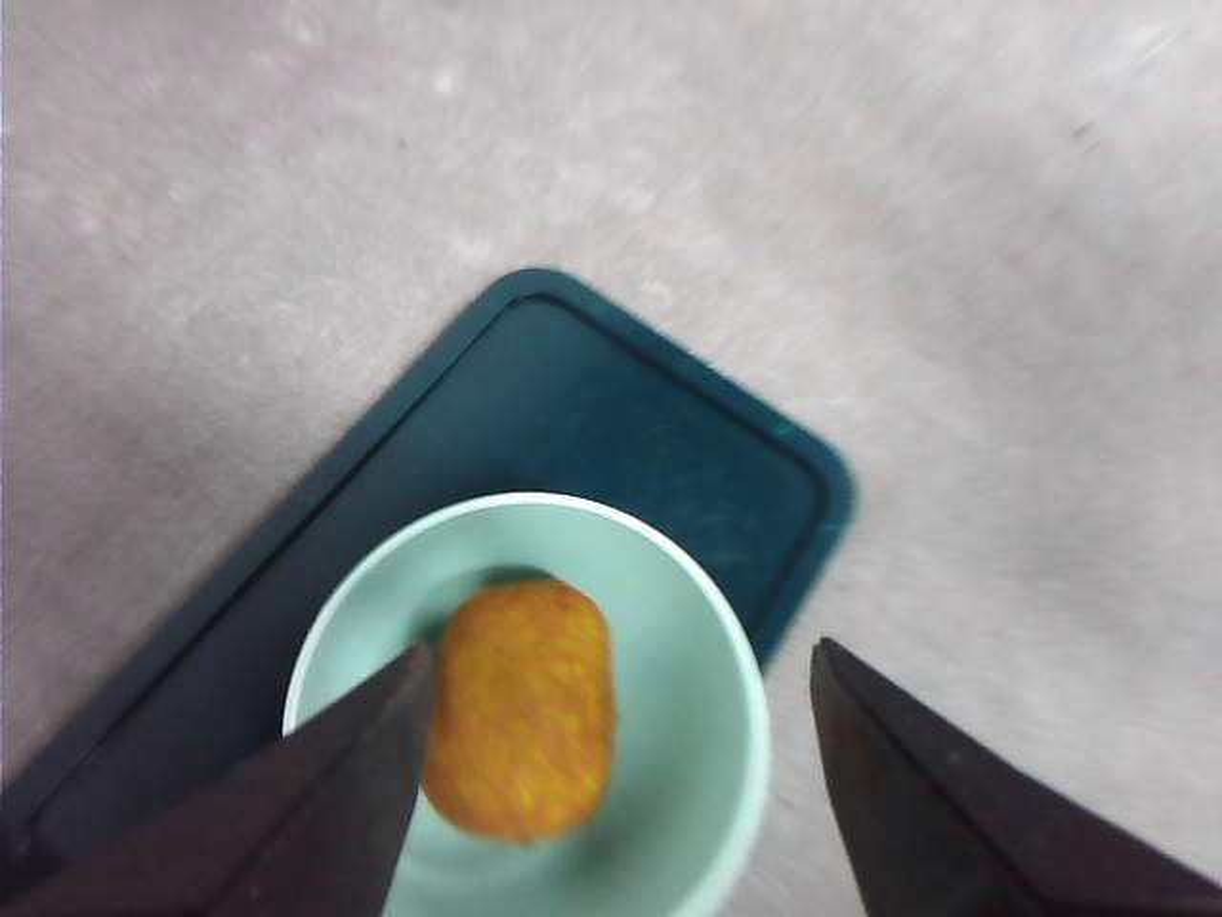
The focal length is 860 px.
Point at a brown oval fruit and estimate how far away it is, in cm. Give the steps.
Location: (520, 709)
Edges: (509, 841), (540, 576)
Apparent size = sqrt((540 - 509)^2 + (841 - 576)^2) = 267 px
True size ≈ 7.2 cm
Distance from the camera = focal length * true size / apparent size = 860 * 7.2 / 267 = 23.2 cm
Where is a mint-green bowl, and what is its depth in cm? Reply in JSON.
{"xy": [724, 633], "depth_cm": 24.2}
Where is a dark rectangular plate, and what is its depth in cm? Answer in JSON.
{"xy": [575, 402], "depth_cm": 32.4}
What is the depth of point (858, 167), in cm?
39.8
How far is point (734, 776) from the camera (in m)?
0.230
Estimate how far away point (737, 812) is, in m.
0.222
